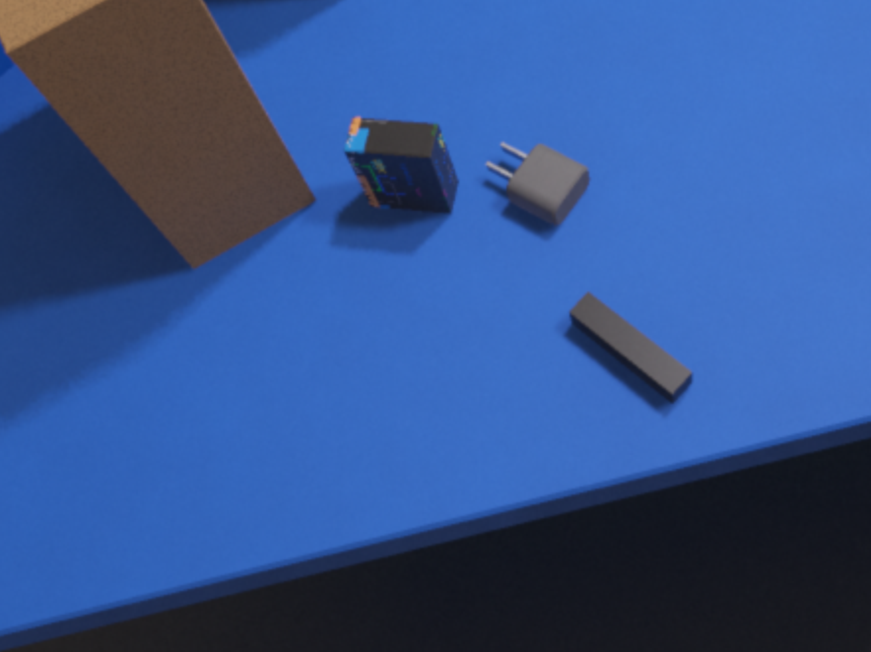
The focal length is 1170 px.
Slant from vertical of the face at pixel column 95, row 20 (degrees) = 0
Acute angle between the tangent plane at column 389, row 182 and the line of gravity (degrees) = 0
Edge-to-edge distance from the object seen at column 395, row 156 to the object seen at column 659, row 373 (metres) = 0.085
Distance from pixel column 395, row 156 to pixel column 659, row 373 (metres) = 0.155
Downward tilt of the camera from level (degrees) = 64
